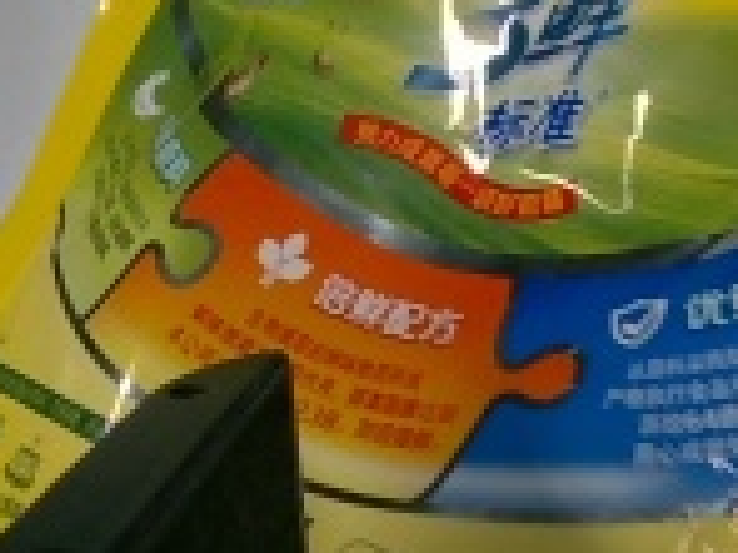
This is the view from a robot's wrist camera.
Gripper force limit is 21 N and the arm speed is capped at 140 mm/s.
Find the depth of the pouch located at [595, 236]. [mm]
The depth of the pouch located at [595, 236] is 125 millimetres.

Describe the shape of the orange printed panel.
Like a curved jigsaw puzzle piece

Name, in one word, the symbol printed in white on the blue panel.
Shield

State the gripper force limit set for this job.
The gripper force limit is 21 N.

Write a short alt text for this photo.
A blurry close-up of a shiny, colourful plastic package with Chinese text, with a dark gripper tip in front of it.

